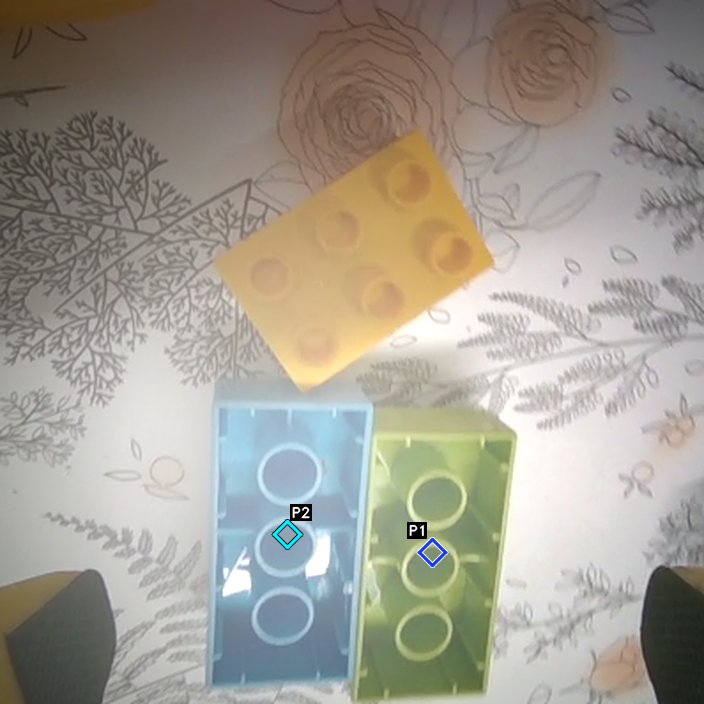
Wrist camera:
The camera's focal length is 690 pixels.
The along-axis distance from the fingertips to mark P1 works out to 50 millimetres.
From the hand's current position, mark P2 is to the left.
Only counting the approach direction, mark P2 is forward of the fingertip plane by 44 millimetres.
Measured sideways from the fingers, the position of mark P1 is 14 millimetres right.
